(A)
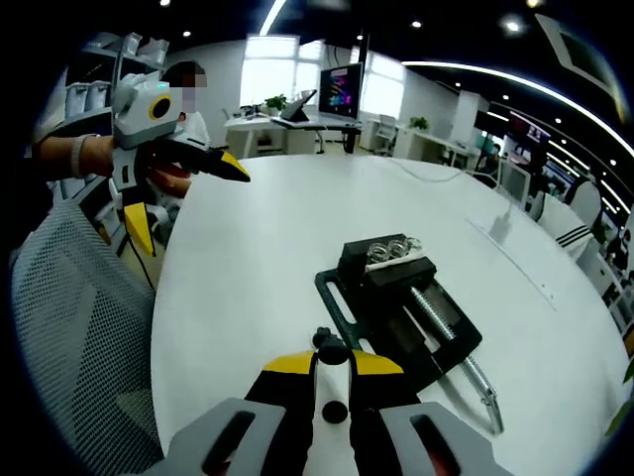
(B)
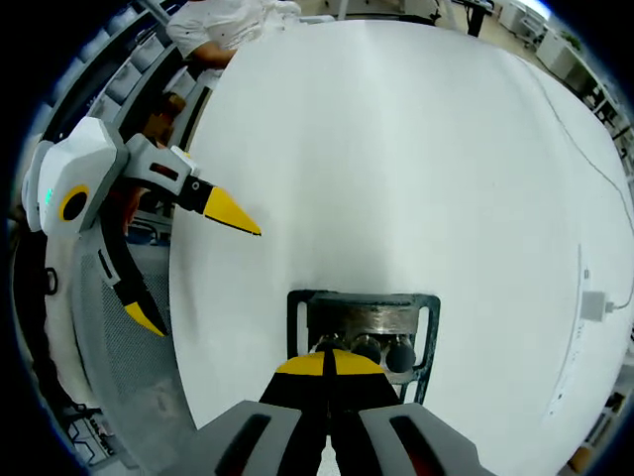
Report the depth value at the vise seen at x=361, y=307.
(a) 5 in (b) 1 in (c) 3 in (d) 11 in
(a)
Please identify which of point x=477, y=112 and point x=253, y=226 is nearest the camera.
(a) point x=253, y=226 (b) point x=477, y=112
(a)
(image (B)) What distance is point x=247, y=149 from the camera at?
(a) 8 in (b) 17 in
(a)
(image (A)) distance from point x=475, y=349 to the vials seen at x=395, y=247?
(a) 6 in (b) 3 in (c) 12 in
(a)
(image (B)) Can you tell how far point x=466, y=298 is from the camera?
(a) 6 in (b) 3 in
(a)
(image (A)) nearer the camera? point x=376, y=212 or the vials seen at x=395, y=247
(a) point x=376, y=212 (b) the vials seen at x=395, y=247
(b)
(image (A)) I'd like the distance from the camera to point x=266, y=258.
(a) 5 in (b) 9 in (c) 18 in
(b)
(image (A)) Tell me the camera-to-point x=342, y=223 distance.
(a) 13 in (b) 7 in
(a)
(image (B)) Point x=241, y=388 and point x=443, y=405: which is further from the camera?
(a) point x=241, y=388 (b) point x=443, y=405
(a)
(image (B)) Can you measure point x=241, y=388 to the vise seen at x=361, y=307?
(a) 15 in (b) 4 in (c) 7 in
(c)
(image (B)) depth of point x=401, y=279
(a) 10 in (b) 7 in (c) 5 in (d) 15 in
(b)
